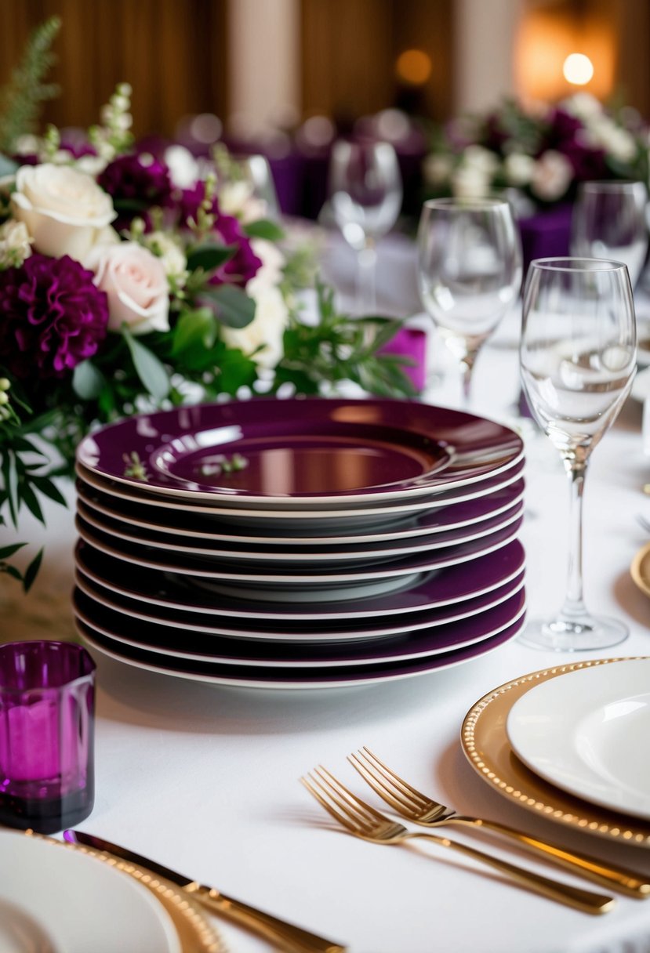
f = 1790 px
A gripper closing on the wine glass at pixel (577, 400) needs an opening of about 0.057 m.
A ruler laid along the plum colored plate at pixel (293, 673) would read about 0.247 m.
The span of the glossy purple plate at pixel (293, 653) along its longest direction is 0.253 m.
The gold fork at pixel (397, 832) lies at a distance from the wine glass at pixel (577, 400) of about 0.304 m.
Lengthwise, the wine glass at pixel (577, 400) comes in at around 0.235 m.
